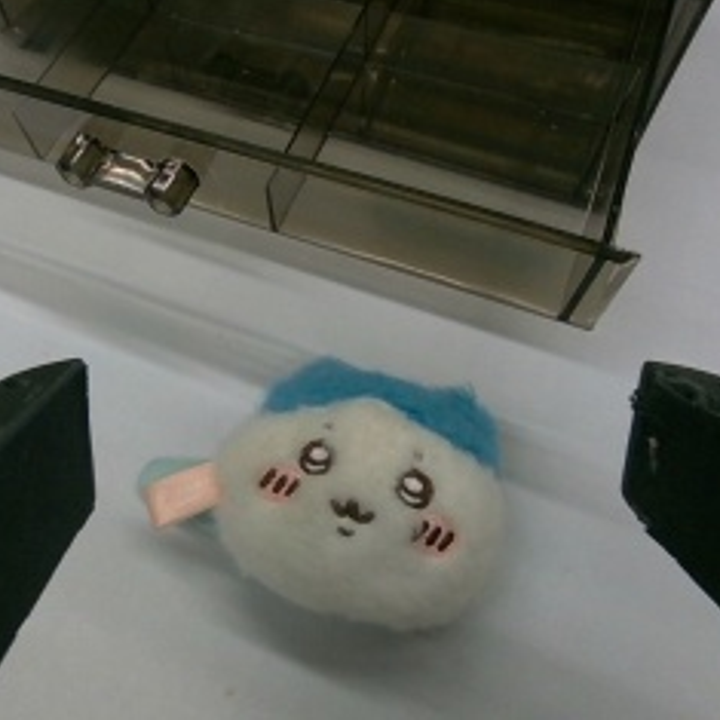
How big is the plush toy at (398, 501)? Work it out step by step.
Physical size ≈ 6.3 cm
Endpoints: (211, 459), (504, 526)
Apparent size = √((504 - 211)² + (526 - 459)²) = 301 px
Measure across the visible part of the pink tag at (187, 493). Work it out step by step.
Physical size ≈ 1.7 cm
Endpoints: (147, 507), (217, 484)
Apparent size = √((217 - 147)² + (507 - 484)²) = 74 px
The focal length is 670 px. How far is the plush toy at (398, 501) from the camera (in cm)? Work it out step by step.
Distance from the camera = focal length · physical size / apparent size = 670 · 6.3 / 301 = 14.0 cm
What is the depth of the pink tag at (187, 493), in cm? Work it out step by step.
Distance from the camera = focal length · physical size / apparent size = 670 · 1.7 / 74 = 15.4 cm
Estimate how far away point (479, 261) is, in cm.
14.3
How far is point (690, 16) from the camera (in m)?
0.15
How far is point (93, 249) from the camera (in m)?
0.21
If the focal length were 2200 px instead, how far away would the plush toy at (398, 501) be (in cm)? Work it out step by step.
Distance from the camera = focal length · physical size / apparent size = 2200 · 6.3 / 301 = 46.0 cm
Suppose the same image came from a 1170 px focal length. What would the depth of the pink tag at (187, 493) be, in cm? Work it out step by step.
Distance from the camera = focal length · physical size / apparent size = 1170 · 1.7 / 74 = 26.9 cm
